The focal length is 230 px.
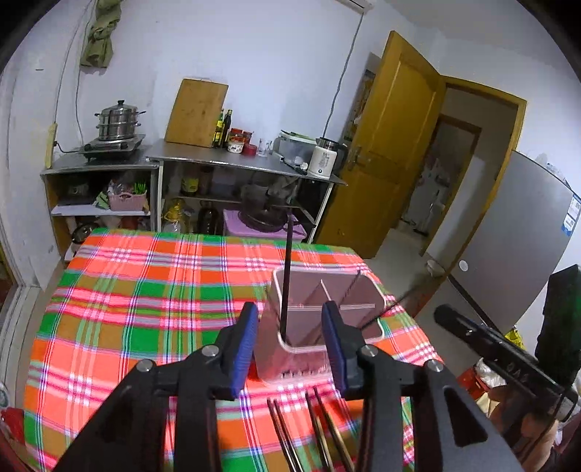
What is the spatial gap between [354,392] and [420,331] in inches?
18.93

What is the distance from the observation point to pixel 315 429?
0.212 meters

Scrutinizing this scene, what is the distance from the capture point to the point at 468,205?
6.988ft

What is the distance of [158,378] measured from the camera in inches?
2.30

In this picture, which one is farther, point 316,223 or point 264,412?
point 316,223

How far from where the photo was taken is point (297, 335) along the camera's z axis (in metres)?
0.262

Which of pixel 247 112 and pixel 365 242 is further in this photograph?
pixel 365 242

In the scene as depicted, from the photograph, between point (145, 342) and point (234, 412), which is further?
point (145, 342)

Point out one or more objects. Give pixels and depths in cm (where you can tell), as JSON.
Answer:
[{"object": "plaid cloth", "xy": [144, 308], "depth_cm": 28.6}, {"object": "kettle", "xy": [325, 163], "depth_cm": 127.5}, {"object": "open wooden door", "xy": [387, 151], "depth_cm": 150.1}, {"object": "steamer pot", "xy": [117, 121], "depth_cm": 78.6}, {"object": "pink divided utensil holder", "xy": [349, 291], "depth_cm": 31.8}, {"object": "black chopstick", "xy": [287, 276]}]

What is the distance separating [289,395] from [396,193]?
189.7cm

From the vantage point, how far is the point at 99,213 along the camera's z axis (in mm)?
866

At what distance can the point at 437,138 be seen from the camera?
276.9 centimetres

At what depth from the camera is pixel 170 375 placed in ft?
0.200

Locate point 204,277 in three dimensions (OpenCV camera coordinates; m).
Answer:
(-0.165, 0.078, 0.404)

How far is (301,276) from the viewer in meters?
0.278

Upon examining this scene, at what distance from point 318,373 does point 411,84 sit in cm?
185.7

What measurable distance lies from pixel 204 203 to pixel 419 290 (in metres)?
2.119

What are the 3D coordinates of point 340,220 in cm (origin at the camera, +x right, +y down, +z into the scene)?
(38.1, -12.2, 169.5)
